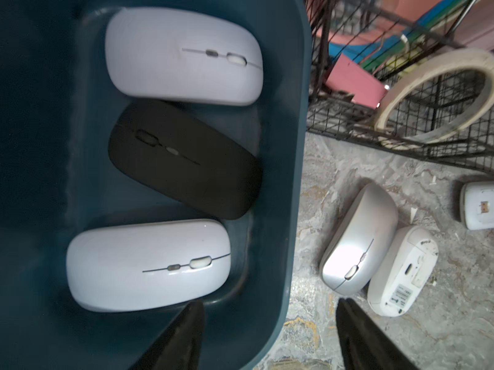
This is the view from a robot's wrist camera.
In Hebrew reading order, which of the tape roll or the white mouse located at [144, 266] would be read last?
A: the tape roll
B: the white mouse
B
Which way, right or left in the camera view, would the white mouse need to slide to close the horizontal gap with the tape roll?
A: left
B: right
B
